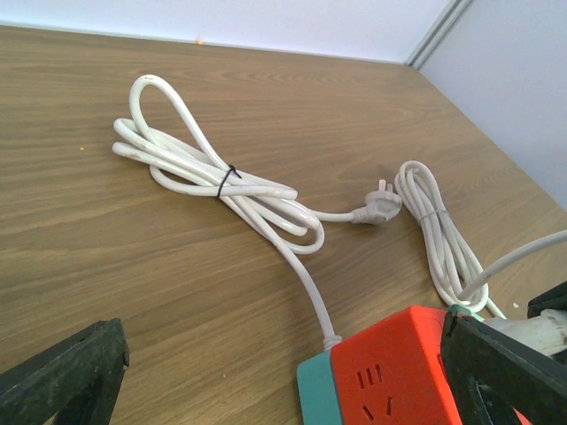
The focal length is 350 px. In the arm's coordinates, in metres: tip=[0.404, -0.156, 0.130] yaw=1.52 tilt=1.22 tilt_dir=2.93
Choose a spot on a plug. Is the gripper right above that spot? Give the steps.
Plug: pixel (383, 207)
Spot straight below the gripper: below the picture
Offset right in the picture: about 0.144 m
Offset up in the picture: about 0.187 m
Picture right, in the arm's axes = (cos(yaw), sin(yaw)) = (cos(1.52), sin(1.52)) = (0.051, 0.999)
Picture up, in the arm's axes = (-sin(yaw), cos(yaw)) = (-0.999, 0.051)
Move = offset right * picture right + offset up * picture up = 0.144 * (0.051, 0.999) + 0.187 * (-0.999, 0.051) = (-0.179, 0.153) m
Target = tip + move = (0.404, -0.156) + (-0.179, 0.153) = (0.225, -0.003) m
Length of the move = sqrt((-0.179)^2 + 0.153^2) = 0.235 m
Lined up (within 0.02 m)? 0.235 >= 0.02, so no
